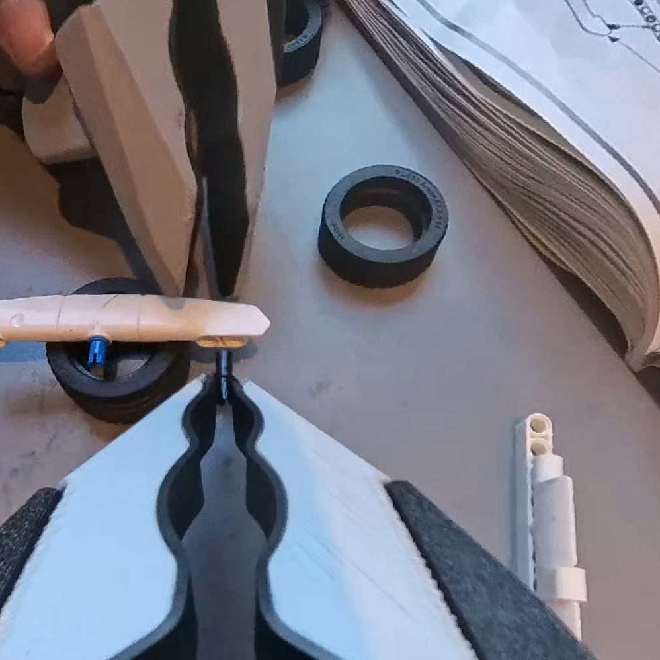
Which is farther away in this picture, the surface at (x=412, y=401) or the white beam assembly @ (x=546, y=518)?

The surface at (x=412, y=401)

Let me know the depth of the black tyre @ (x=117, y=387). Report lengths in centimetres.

About 14.8 centimetres

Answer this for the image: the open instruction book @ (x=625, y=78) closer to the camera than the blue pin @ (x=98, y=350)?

Nope

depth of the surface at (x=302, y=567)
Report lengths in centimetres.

About 7.5 centimetres

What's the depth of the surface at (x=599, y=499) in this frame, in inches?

About 6.8 inches

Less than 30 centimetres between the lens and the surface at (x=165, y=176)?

Yep

